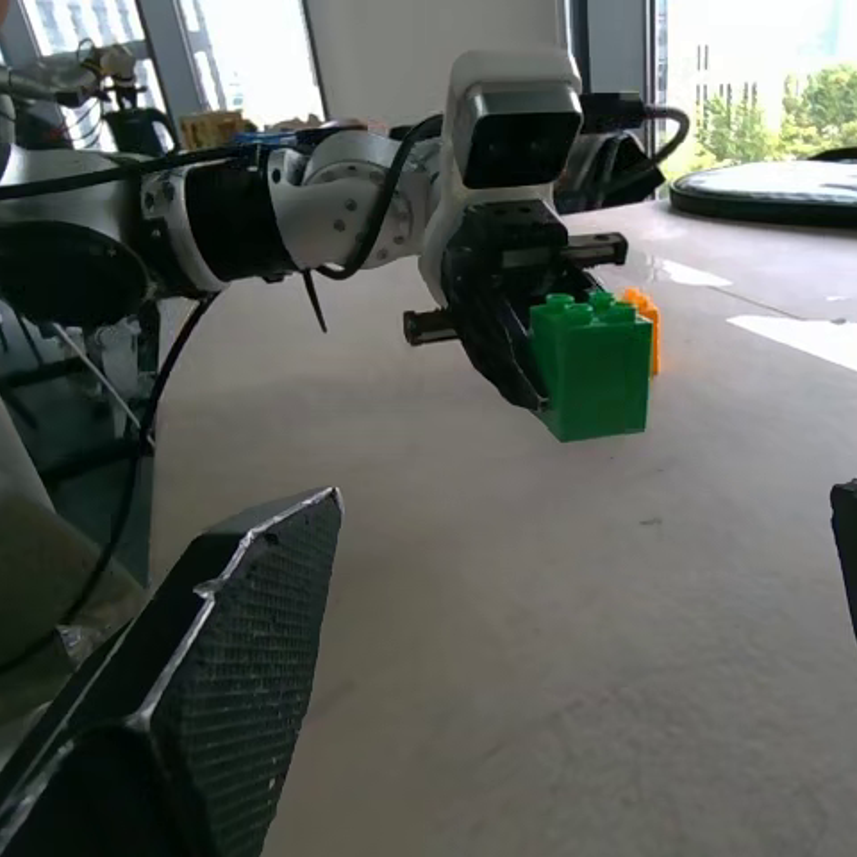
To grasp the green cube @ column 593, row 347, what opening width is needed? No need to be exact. 36 mm.
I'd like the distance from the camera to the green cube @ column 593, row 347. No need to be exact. 225 mm.
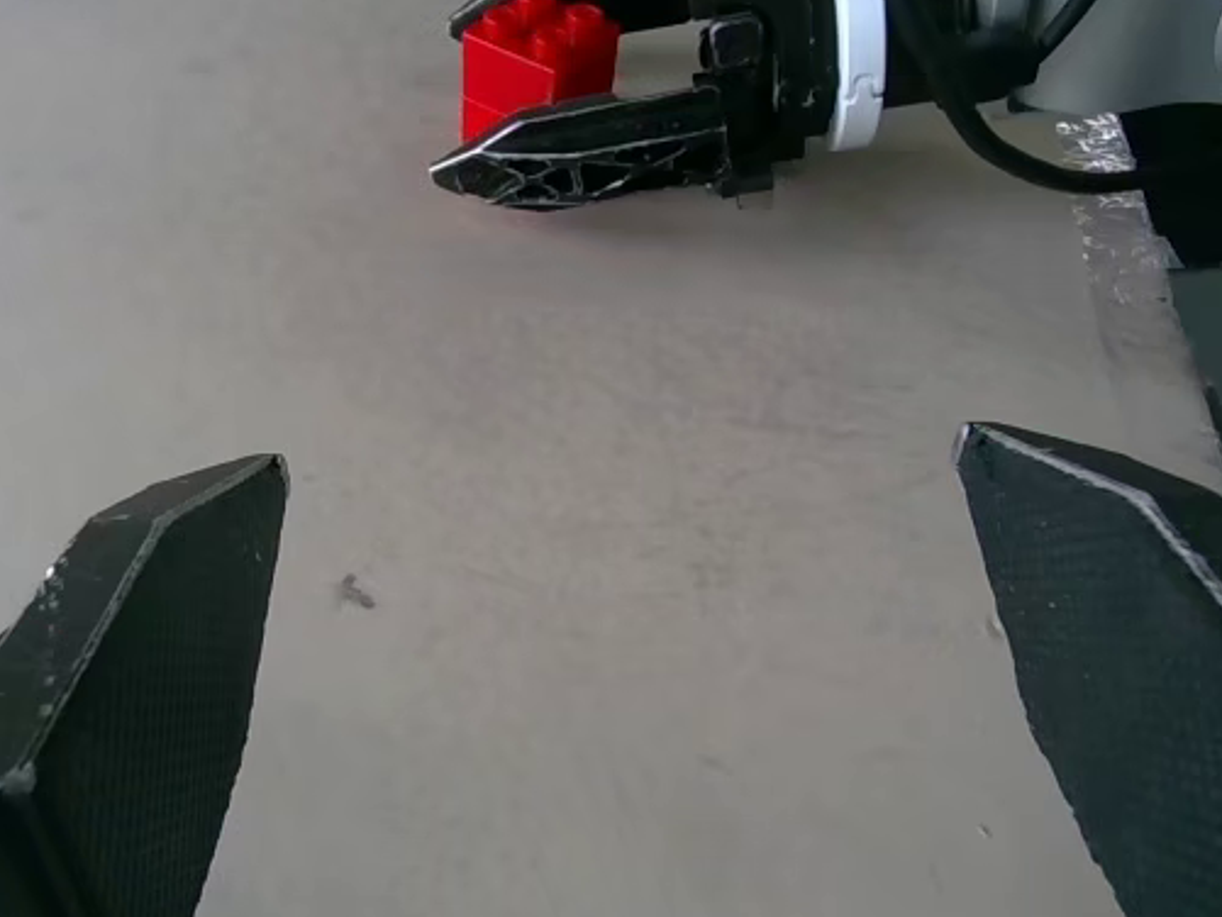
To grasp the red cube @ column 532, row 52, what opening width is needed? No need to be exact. 42 mm.
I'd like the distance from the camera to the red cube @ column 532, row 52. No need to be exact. 242 mm.
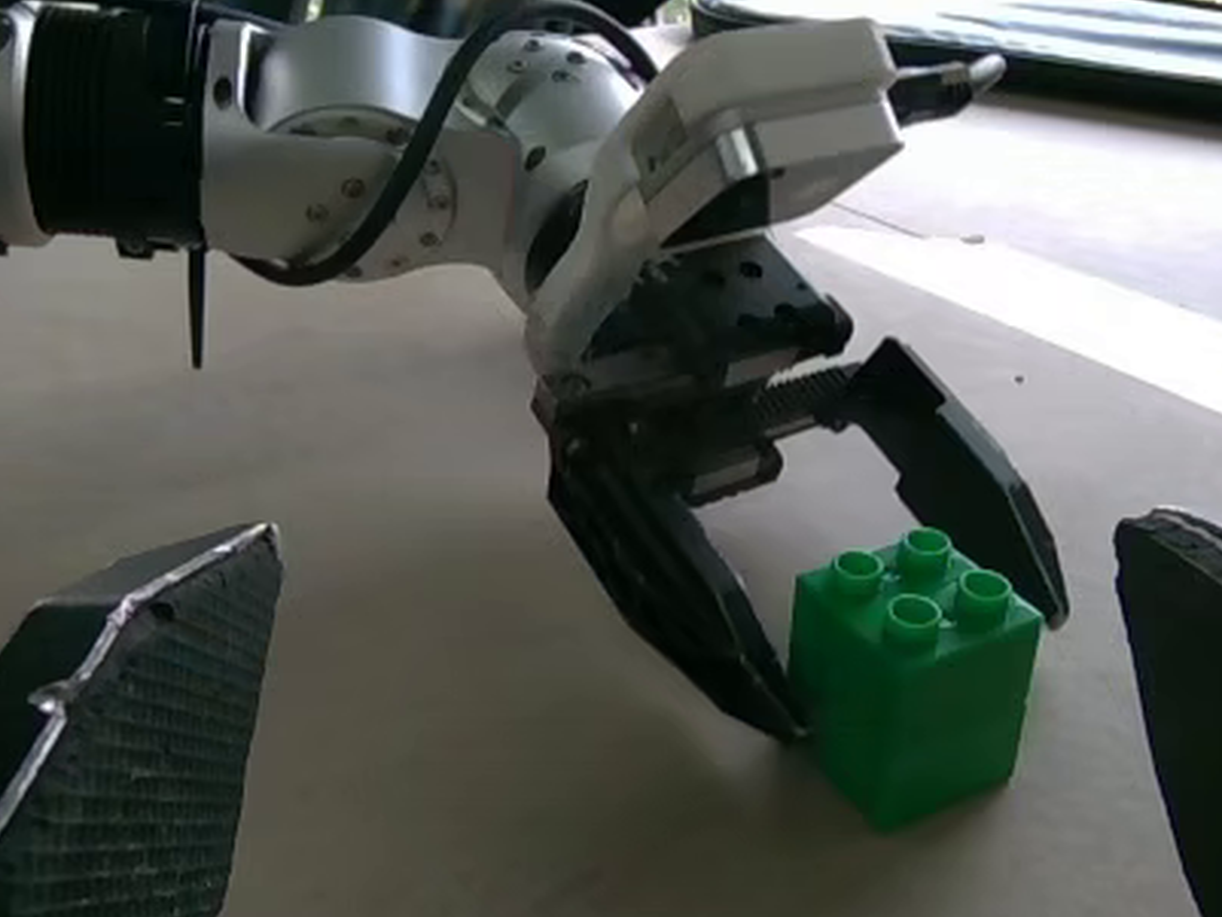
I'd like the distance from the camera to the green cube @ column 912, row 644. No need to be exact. 205 mm.
